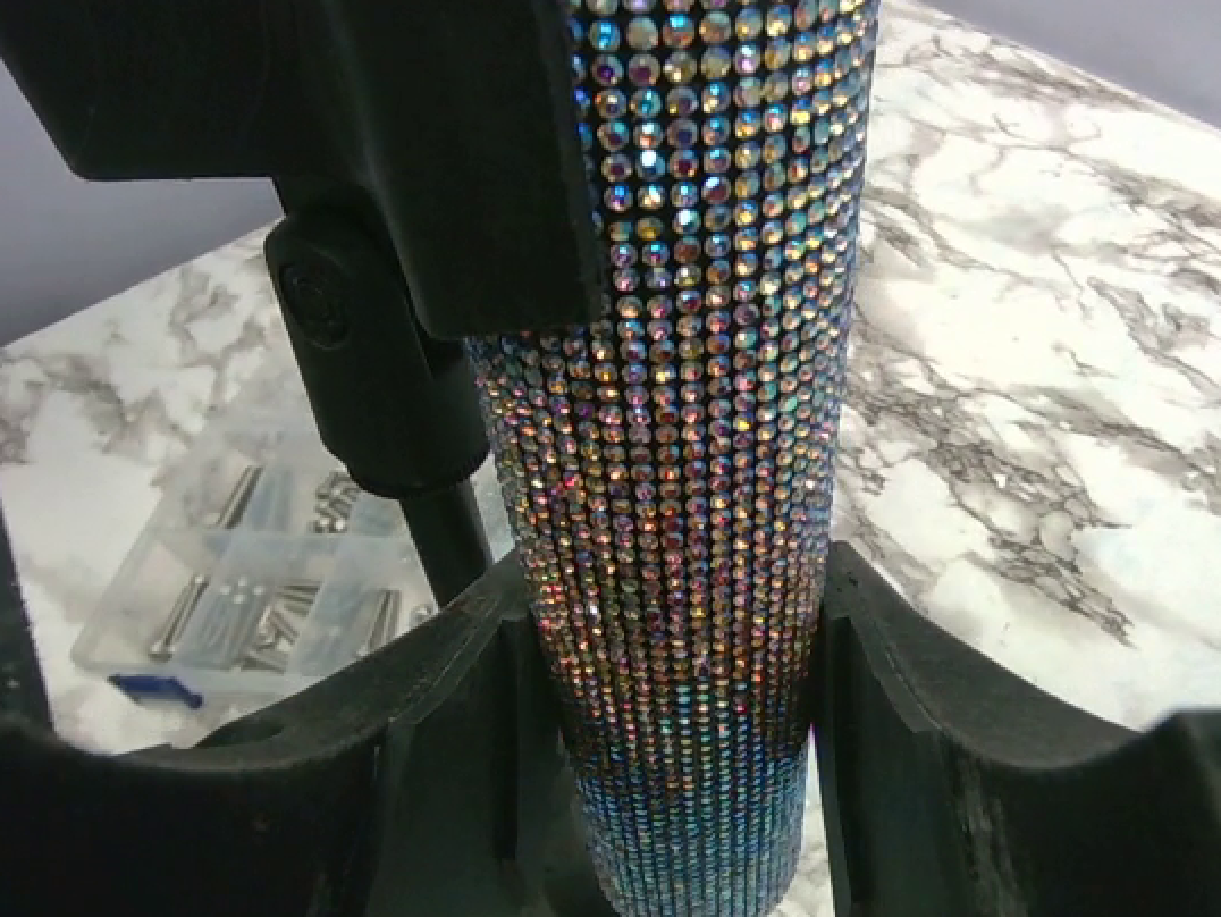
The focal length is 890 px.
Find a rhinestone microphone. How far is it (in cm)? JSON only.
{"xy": [666, 430], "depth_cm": 8.1}
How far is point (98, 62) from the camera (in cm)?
8.2
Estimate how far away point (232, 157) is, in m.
0.085
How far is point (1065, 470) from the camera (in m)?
0.414
